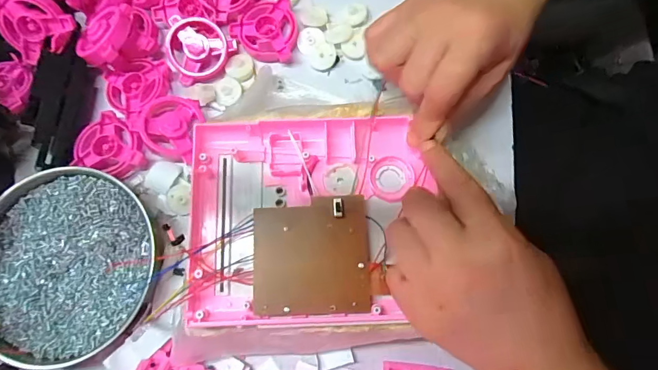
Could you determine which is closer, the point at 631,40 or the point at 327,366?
the point at 327,366

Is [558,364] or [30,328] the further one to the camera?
[30,328]

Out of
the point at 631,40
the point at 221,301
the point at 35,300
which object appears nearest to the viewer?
the point at 221,301

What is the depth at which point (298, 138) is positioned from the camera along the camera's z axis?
29.3cm

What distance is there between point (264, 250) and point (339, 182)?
0.224 ft

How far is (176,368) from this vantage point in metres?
0.283

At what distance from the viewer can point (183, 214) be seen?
1.061 feet

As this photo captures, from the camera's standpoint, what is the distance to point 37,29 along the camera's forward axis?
12.74 inches

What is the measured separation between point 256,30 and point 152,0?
95mm

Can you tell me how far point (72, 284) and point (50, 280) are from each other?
1.5 cm

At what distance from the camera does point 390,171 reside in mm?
294

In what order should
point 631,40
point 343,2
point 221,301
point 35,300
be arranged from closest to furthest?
point 221,301 → point 35,300 → point 343,2 → point 631,40

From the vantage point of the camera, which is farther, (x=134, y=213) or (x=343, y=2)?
(x=343, y=2)

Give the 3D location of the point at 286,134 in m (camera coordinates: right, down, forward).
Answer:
(-0.029, -0.035, 0.292)

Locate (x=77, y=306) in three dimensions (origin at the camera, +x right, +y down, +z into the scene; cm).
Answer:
(-17.9, 8.6, 29.9)

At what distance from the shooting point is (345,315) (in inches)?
10.32

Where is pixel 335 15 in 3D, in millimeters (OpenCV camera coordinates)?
(5, -144, 355)

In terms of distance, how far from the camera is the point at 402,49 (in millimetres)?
263

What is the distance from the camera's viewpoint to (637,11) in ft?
2.771

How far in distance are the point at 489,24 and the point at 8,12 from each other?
343 millimetres

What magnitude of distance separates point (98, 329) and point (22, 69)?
222mm

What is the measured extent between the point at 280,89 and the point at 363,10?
9.6 centimetres

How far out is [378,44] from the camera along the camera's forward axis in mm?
269
